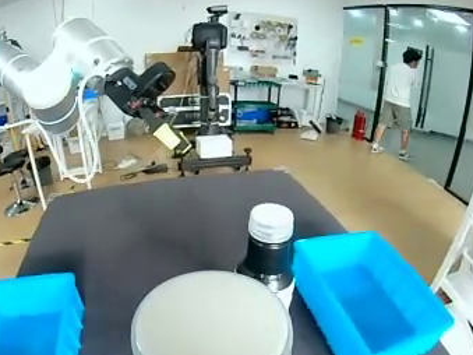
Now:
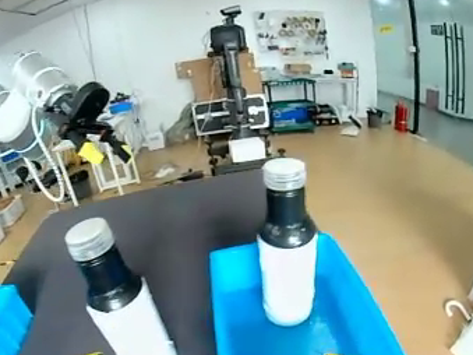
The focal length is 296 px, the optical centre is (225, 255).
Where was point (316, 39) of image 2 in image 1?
[285, 44]
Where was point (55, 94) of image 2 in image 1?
[114, 65]
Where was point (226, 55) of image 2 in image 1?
[206, 52]
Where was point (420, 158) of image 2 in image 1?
[376, 166]
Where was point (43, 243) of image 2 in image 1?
[62, 228]
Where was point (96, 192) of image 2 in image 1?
[57, 179]
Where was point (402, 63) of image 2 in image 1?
[367, 75]
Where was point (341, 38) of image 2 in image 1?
[310, 46]
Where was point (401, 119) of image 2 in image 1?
[359, 128]
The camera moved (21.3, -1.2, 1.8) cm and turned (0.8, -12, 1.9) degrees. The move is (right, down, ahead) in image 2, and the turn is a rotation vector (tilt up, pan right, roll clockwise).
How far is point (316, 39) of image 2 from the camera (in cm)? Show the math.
Same point in image 1: (285, 44)
Lens distortion: too large to triangulate
Depth ≈ 345.9 cm
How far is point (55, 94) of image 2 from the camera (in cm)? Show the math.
Same point in image 1: (114, 65)
Lens distortion: too large to triangulate
Depth ≈ 43.6 cm
